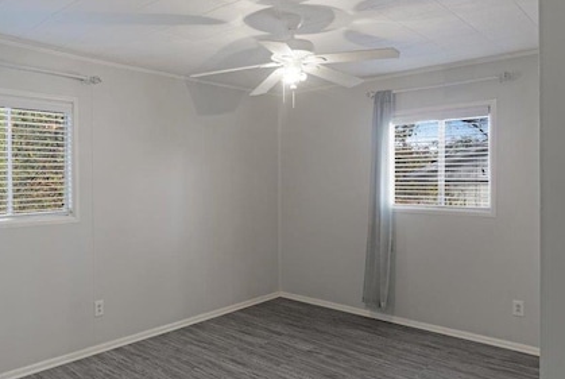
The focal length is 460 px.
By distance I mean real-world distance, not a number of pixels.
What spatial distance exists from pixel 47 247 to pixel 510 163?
4003 mm

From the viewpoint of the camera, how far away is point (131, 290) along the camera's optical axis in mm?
4164

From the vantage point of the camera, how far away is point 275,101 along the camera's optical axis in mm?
5742

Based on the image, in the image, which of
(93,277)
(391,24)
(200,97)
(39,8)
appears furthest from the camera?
(200,97)

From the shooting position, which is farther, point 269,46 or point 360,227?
point 360,227

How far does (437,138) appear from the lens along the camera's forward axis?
4675mm

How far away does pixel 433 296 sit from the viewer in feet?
15.4

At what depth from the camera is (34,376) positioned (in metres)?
3.35

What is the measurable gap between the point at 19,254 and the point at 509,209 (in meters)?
4.12

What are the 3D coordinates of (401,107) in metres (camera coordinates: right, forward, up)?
(1.20, 4.82, 0.84)

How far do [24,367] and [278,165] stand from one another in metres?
3.55

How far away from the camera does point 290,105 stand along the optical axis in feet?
18.8

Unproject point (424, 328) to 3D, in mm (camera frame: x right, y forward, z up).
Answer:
(1380, 4727, -1371)

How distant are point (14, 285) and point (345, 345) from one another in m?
2.85

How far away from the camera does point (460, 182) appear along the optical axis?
4560 mm

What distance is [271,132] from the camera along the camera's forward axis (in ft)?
18.8

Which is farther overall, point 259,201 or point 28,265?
point 259,201

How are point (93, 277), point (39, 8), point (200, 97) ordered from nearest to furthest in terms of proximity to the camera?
point (39, 8) < point (93, 277) < point (200, 97)

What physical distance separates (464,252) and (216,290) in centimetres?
255

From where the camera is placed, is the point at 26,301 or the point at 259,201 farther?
the point at 259,201

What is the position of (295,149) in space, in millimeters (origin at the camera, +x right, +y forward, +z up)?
(149, 5654, 499)

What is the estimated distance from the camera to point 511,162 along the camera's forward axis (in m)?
4.24

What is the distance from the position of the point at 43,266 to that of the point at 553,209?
3.62 metres
